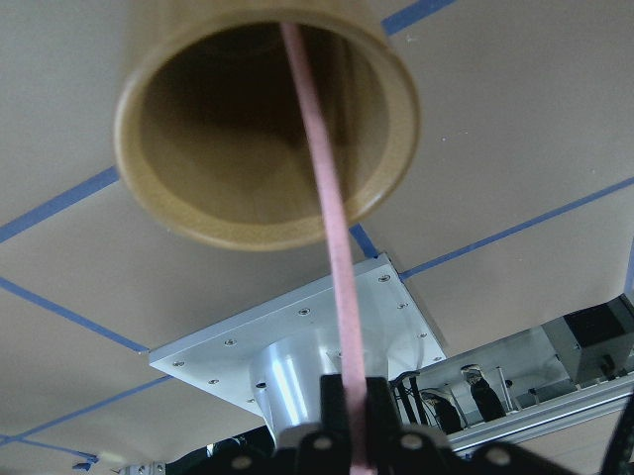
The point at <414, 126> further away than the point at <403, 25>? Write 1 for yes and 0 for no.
0
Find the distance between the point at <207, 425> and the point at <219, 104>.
21.7 inches
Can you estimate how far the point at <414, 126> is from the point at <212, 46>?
5.3 inches
